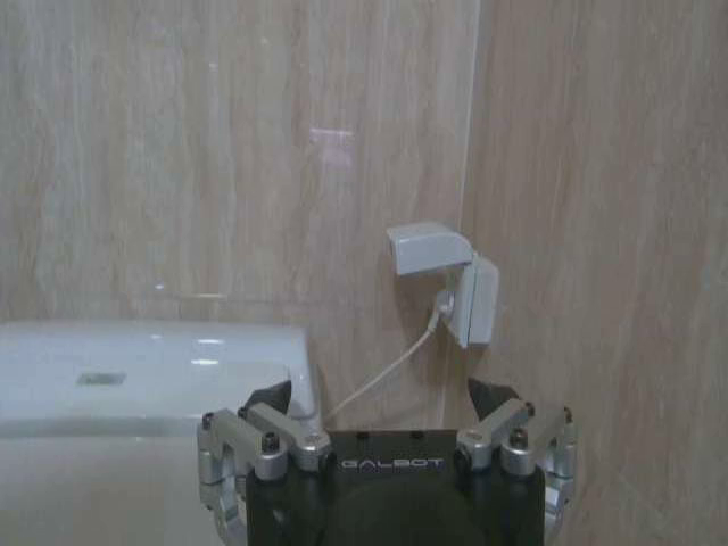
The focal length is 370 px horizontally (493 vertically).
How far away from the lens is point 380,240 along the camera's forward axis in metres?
0.65

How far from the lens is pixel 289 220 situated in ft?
2.02

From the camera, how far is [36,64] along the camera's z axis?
52.5cm

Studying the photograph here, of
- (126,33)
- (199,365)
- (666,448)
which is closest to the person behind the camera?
(666,448)

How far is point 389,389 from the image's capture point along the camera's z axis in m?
0.69

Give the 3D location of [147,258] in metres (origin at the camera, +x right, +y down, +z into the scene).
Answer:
(-0.355, -0.025, 0.588)

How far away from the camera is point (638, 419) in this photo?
0.30 m

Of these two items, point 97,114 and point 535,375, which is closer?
point 535,375

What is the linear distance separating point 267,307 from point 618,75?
53.1cm

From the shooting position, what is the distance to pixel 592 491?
1.147 ft

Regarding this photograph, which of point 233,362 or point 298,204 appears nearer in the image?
point 233,362

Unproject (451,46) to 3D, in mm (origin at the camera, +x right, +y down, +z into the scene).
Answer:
(133, -282, 591)

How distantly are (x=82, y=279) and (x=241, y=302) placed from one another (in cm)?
24.2

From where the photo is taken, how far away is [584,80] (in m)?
0.38

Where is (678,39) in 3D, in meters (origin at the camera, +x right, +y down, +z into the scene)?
(0.238, -0.138, 0.281)

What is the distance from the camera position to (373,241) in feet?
2.12

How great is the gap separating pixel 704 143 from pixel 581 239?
122 mm

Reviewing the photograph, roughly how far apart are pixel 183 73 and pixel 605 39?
1.802 ft

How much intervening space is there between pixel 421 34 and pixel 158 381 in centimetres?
52.0

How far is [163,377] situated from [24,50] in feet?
1.47

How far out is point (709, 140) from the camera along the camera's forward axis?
10.10 inches

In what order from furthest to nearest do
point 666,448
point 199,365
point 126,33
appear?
point 126,33 > point 199,365 > point 666,448

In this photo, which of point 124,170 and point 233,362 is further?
point 124,170
